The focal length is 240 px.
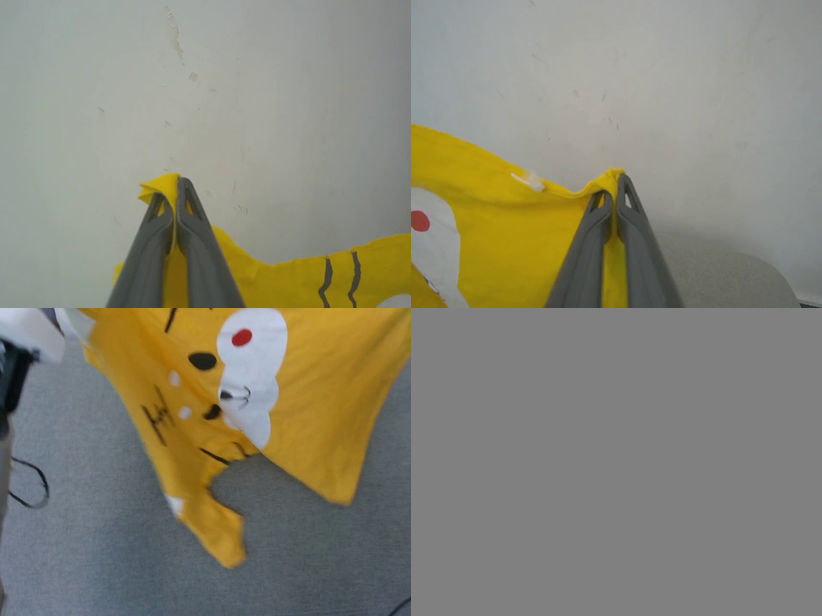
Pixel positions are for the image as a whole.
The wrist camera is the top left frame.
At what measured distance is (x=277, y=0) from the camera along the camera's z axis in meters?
0.462

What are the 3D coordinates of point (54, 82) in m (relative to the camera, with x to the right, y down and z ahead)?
(-0.253, -0.119, 0.369)

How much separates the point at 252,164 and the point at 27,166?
0.440 m

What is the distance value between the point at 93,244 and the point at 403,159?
813 mm

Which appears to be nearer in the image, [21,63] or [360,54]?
[21,63]

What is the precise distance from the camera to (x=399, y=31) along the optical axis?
0.584m

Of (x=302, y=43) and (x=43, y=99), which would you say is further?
(x=302, y=43)

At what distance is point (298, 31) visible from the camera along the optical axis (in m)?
0.496

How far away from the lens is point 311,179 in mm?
592

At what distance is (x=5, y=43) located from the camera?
0.333 metres

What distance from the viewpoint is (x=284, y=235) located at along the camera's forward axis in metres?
0.600

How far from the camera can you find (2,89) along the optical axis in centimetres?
34.8

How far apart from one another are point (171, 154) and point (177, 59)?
0.595ft

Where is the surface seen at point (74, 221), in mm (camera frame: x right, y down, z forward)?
(-250, 130, 431)

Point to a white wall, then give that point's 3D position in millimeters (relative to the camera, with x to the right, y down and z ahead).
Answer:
(22, 104), at (-307, -84, 362)

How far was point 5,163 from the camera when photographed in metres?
0.373

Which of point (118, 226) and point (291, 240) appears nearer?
point (118, 226)

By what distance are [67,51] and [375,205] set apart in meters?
0.823
